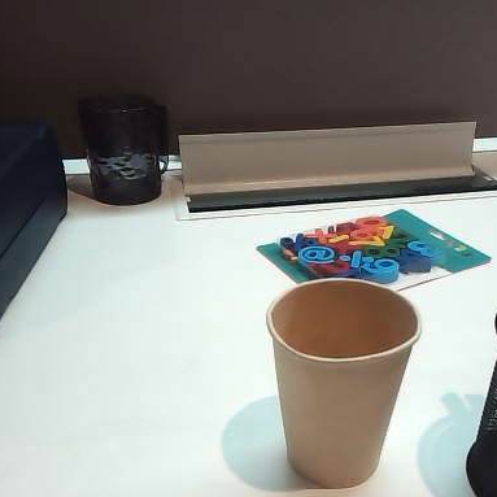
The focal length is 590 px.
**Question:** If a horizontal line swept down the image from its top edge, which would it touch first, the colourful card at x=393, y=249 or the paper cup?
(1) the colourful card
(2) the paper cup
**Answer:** (1)

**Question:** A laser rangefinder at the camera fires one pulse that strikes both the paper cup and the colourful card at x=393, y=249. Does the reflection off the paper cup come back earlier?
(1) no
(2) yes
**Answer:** (2)

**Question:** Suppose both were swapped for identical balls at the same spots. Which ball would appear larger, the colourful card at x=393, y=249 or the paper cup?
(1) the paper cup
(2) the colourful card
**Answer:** (1)

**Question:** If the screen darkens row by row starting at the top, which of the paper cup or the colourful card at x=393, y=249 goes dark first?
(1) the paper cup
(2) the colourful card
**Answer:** (2)

